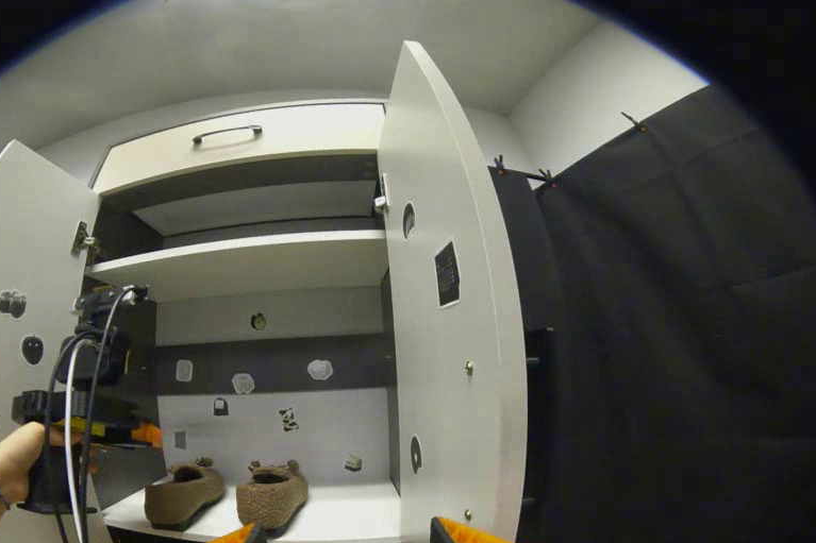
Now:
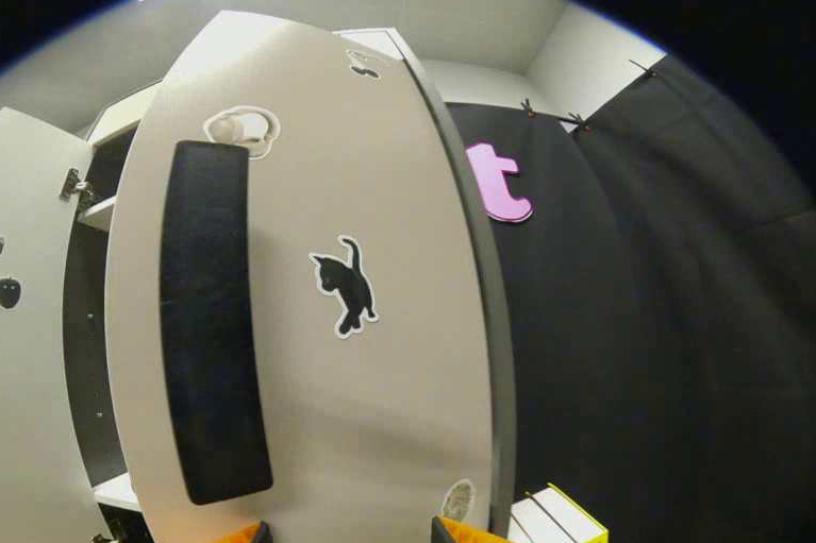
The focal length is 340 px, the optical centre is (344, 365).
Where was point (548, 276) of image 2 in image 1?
hidden
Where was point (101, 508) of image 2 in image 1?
[109, 530]
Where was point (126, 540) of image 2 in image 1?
out of view
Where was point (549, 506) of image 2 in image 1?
hidden
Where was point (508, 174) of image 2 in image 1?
hidden
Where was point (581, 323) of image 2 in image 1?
hidden
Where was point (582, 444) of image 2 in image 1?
hidden
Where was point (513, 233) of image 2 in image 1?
hidden
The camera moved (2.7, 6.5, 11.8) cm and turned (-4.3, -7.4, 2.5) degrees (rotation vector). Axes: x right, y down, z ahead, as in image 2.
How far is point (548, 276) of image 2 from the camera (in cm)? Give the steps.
Same point in image 1: hidden, so can't triangulate
Depth by eye ≈ 60.4 cm
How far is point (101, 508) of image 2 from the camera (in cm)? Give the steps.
Same point in image 1: (109, 530)
Lens distortion: too large to triangulate
Depth by eye ≈ 35.7 cm
